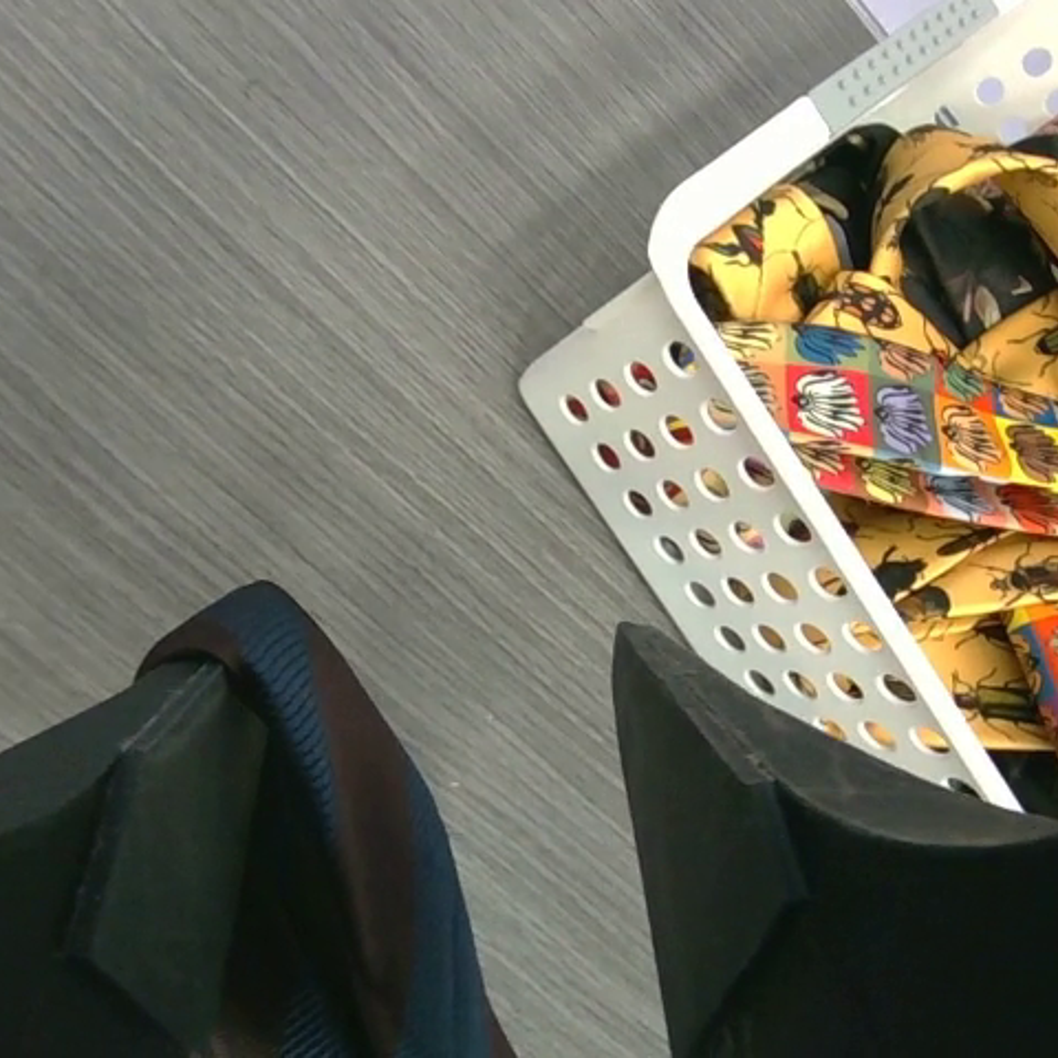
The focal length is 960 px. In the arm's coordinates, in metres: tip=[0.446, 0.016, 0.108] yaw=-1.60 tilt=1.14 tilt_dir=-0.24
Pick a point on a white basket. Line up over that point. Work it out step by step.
White basket: at (768, 627)
Where the gripper would land: (283, 683)
Offset right in the image ≈ 0.111 m
Offset up in the image ≈ 0.014 m
Image right, in the arm's axes = (cos(yaw), sin(yaw)) = (cos(-1.60), sin(-1.60)) = (-0.029, -1.000)
Image up, in the arm's axes = (-sin(yaw), cos(yaw)) = (1.000, -0.029)
Move = offset right · image right + offset up · image up = 0.111 · (-0.029, -1.000) + 0.014 · (1.000, -0.029) = (0.011, -0.111) m
Goal = tip + move = (0.446, 0.016) + (0.011, -0.111) = (0.457, -0.095) m
Length of the move = √(0.011² + (-0.111)²) = 0.112 m
Lined up before moving (within 0.02 m)? 0.112 ≥ 0.02, so no
